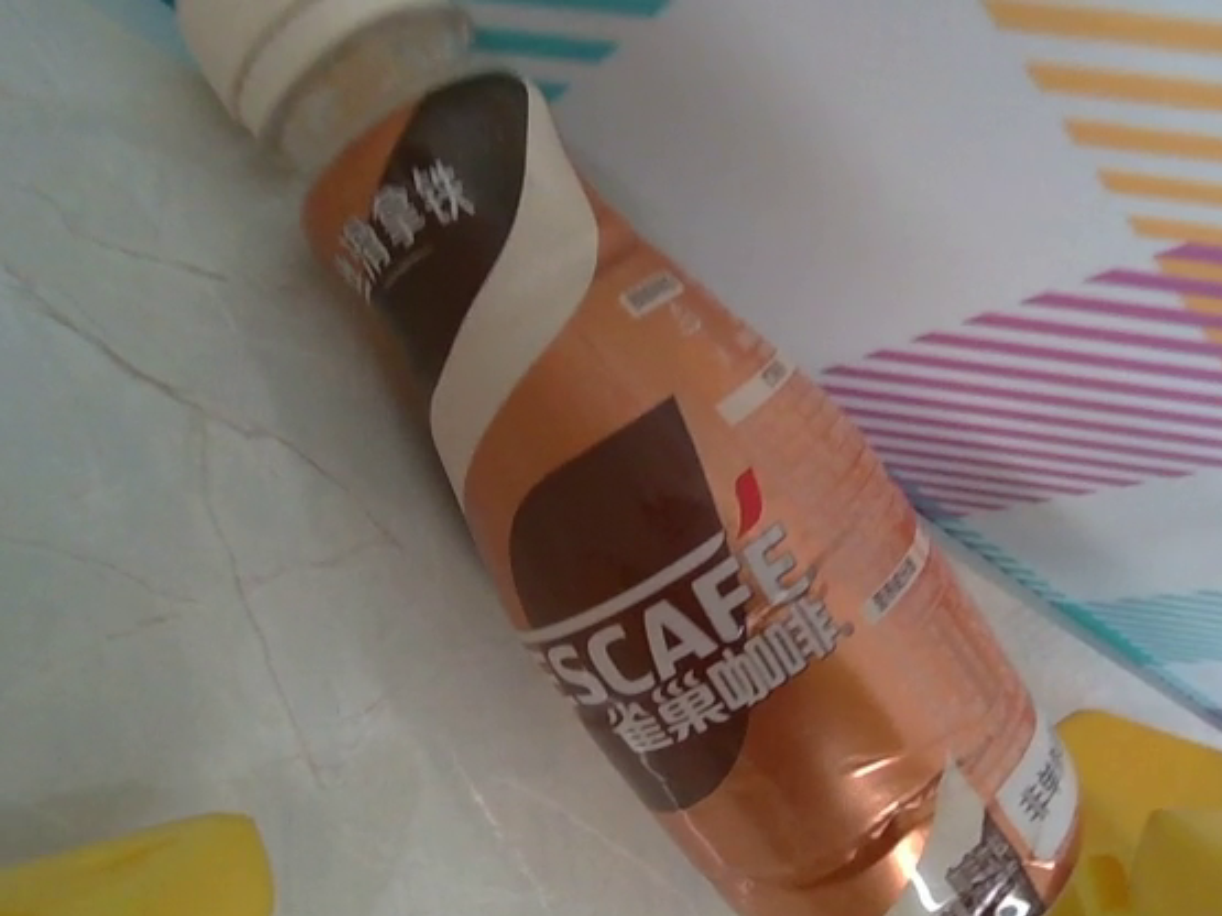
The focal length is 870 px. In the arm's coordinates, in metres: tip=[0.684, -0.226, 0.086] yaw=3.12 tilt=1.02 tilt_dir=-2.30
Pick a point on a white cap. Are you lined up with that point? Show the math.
White cap: at (252, 45)
Going straight down, the gripper lands at: (442, 831)
Gap right in the picture ~ -0.045 m
Gap up in the picture ~ 0.097 m
Picture right, in the arm's axes = (cos(yaw), sin(yaw)) = (cos(3.12), sin(3.12)) = (-1.000, 0.022)
Picture up, in the arm's axes = (-sin(yaw), cos(yaw)) = (-0.022, -1.000)
Move = gap right * picture right + gap up * picture up = -0.045 * (-1.000, 0.022) + 0.097 * (-0.022, -1.000) = (0.043, -0.098) m
Target = tip + move = (0.684, -0.226) + (0.043, -0.098) = (0.727, -0.324) m
Distance to move = sqrt(0.043**2 + (-0.098)**2) = 0.107 m
Lined up (within 0.02 m)? 0.107 >= 0.02, so no
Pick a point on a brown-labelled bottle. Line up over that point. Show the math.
Brown-labelled bottle: at (721, 582)
Going straight down, the gripper lands at: (442, 831)
Gap right in the picture ~ 0.008 m
Gap up in the picture ~ 0.031 m
Picture right, in the arm's axes = (cos(yaw), sin(yaw)) = (cos(3.12), sin(3.12)) = (-1.000, 0.022)
Picture up, in the arm's axes = (-sin(yaw), cos(yaw)) = (-0.022, -1.000)
Move = gap right * picture right + gap up * picture up = 0.008 * (-1.000, 0.022) + 0.031 * (-0.022, -1.000) = (-0.009, -0.031) m
Target = tip + move = (0.684, -0.226) + (-0.009, -0.031) = (0.675, -0.257) m
Distance to move = sqrt((-0.009)**2 + (-0.031)**2) = 0.032 m
Lined up before the move (within 0.02 m)? 0.032 >= 0.02, so no
